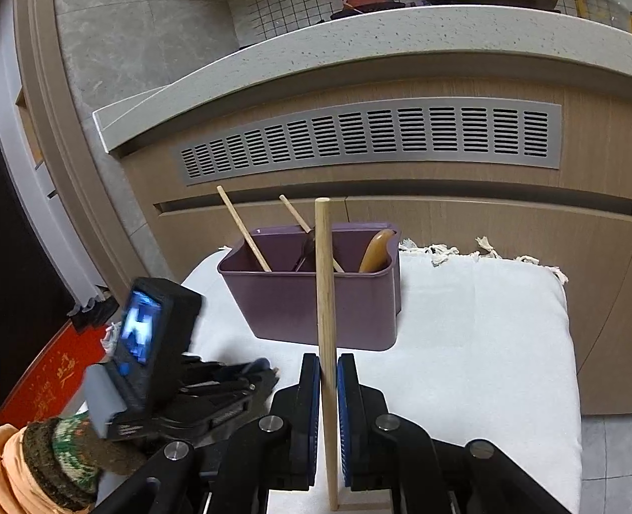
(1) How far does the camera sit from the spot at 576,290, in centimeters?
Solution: 33.4 cm
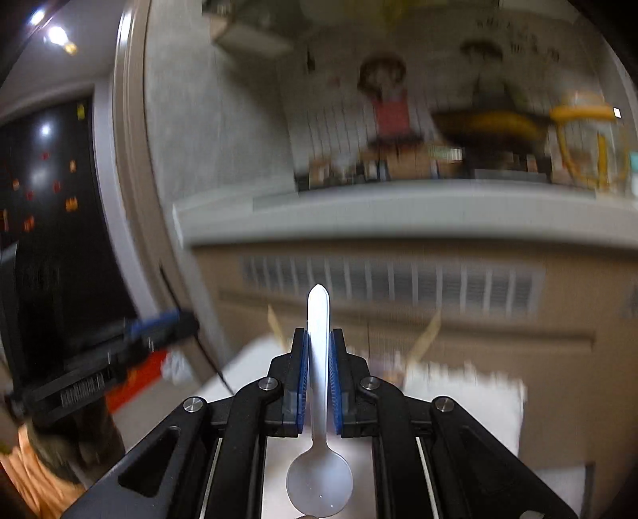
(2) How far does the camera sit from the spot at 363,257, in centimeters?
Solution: 38.2 cm
